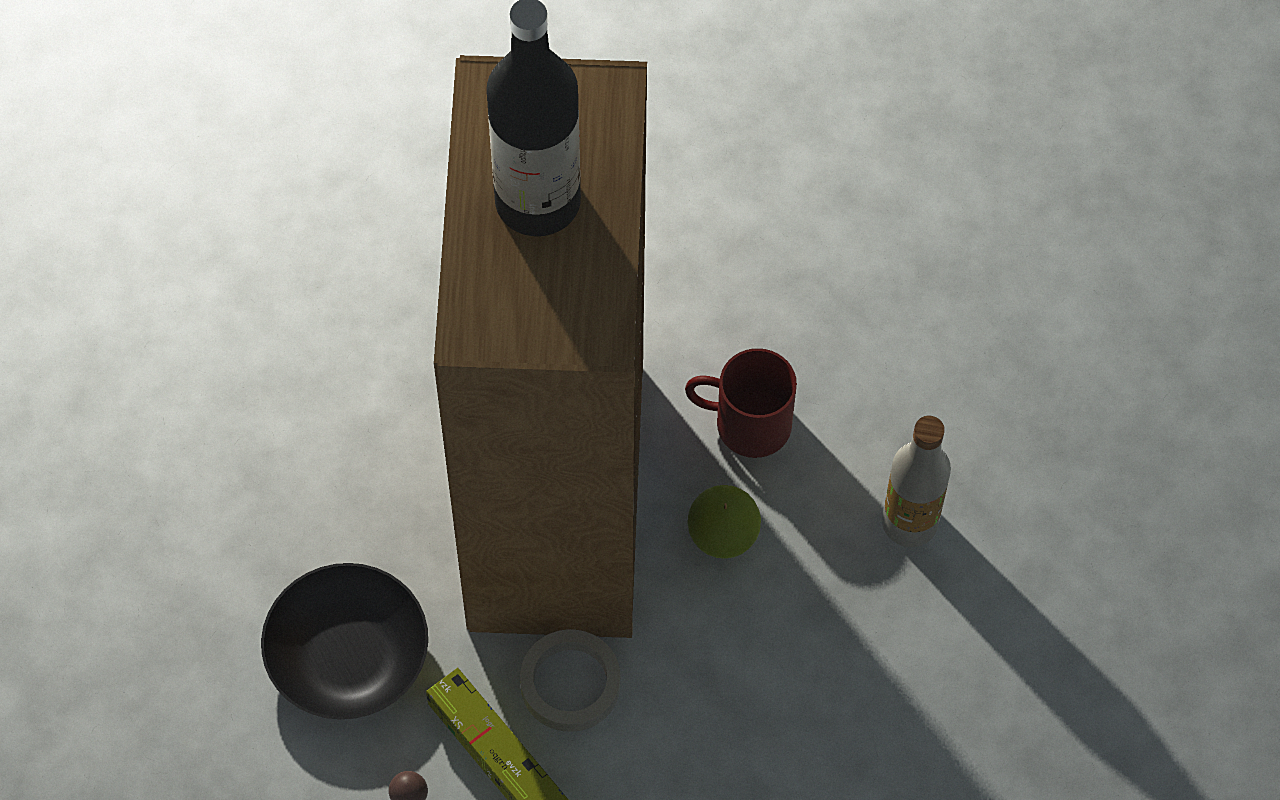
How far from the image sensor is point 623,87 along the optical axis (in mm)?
2806

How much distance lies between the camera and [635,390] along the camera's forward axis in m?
3.023

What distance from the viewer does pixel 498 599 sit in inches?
124.75

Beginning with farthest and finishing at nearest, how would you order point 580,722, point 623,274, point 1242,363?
point 1242,363
point 580,722
point 623,274

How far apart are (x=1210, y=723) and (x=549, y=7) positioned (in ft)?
3.636

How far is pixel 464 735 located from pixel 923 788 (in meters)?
0.470

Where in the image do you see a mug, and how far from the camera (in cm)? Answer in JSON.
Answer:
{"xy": [751, 401], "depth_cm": 336.6}

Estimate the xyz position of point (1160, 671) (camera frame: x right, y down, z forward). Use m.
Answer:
(0.540, 0.282, 3.239)

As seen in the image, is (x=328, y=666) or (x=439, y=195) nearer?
(x=328, y=666)

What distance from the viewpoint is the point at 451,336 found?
269.8 cm

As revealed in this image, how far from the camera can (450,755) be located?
319.6 cm

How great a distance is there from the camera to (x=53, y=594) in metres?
3.270

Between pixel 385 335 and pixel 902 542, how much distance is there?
606mm

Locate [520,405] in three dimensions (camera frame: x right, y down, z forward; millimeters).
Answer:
(-105, 5, 2751)

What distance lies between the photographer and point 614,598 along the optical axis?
124.19 inches

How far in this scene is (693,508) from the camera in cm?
325.7

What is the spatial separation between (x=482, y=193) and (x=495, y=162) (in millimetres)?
99

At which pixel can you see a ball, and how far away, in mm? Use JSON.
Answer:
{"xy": [408, 787], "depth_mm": 3140}

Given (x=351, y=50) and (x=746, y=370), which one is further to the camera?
(x=351, y=50)
